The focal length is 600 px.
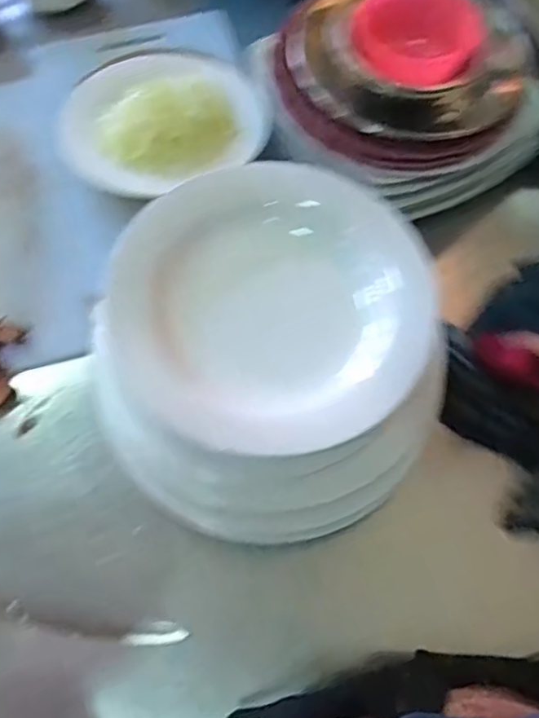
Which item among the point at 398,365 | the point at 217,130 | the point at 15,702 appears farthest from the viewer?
the point at 217,130

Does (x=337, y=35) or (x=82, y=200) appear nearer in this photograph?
(x=337, y=35)

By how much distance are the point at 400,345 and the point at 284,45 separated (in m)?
0.328

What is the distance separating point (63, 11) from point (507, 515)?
2.575ft

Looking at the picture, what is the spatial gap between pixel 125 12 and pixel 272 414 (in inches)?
22.64

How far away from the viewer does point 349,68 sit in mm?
520

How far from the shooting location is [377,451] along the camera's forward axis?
0.440m

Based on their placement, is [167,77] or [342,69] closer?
[342,69]

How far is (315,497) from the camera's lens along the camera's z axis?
433 mm

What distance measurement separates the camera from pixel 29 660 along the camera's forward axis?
462 millimetres

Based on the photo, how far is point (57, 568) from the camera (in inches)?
19.28

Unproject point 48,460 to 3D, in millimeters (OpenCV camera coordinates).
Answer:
(-187, 86, 514)

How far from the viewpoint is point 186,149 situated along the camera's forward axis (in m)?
0.570

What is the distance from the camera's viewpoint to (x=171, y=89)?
573 millimetres

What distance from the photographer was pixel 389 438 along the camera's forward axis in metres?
0.439

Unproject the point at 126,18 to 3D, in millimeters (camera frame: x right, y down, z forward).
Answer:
(-171, -408, 711)

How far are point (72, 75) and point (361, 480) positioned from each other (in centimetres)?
53.6

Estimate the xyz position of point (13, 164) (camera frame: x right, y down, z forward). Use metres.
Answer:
(-0.262, -0.200, 0.613)

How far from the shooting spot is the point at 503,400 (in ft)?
1.630

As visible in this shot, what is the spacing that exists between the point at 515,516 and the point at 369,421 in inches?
7.64

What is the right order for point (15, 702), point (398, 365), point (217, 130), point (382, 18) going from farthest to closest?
1. point (217, 130)
2. point (382, 18)
3. point (15, 702)
4. point (398, 365)

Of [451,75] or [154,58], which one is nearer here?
[451,75]

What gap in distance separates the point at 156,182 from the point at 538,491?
436 mm
